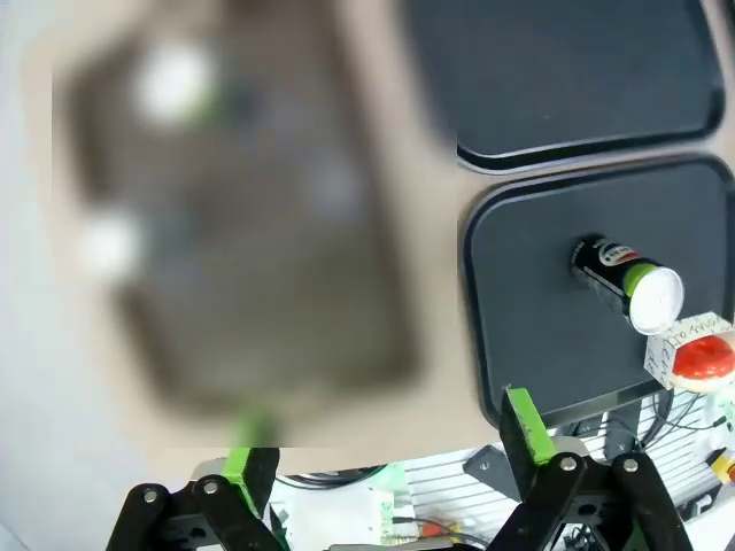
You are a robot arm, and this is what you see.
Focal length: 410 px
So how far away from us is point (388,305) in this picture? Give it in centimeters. 38.0 centimeters.
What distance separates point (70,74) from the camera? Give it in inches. 11.7 inches.
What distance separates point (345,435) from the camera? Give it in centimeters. 43.2 centimeters.
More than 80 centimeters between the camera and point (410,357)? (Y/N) N.
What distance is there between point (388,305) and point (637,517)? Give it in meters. 0.316 meters.
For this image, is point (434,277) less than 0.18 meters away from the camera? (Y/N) N.
